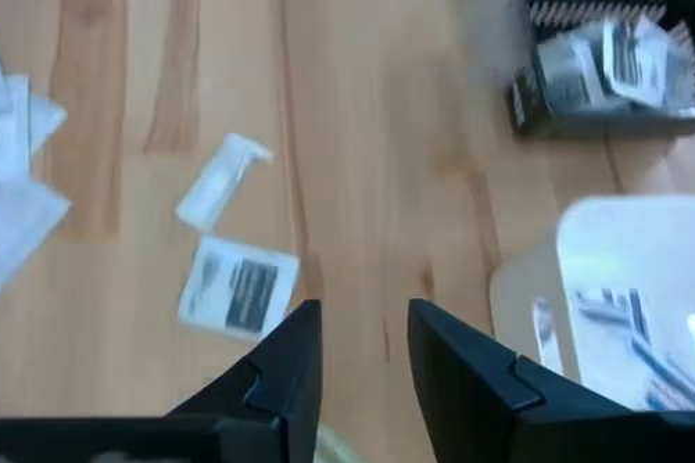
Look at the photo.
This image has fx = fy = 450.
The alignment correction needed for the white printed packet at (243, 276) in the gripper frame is 2 inches left and 2 inches down.
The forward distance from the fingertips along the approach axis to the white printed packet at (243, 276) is 5 inches.
